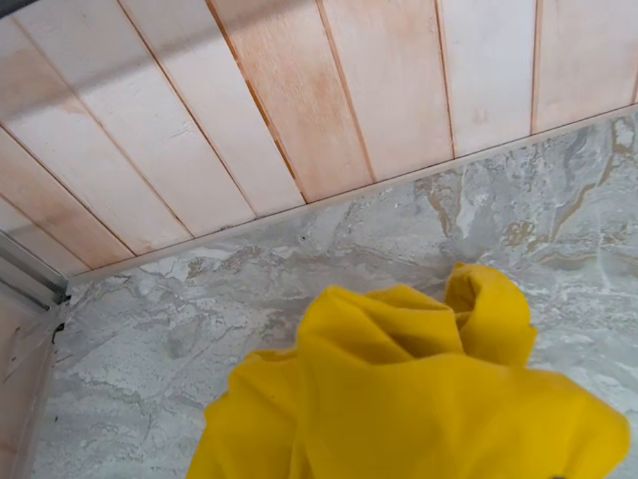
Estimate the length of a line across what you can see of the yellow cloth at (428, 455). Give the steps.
Actual span ≈ 19.5 cm
Edge pixels: (193, 459), (626, 452)
Apparent span = sqrt((626 - 193)^2 + (459 - 452)^2) = 433 px
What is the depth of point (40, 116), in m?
0.348
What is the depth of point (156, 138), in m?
0.367
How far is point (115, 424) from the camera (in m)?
0.358
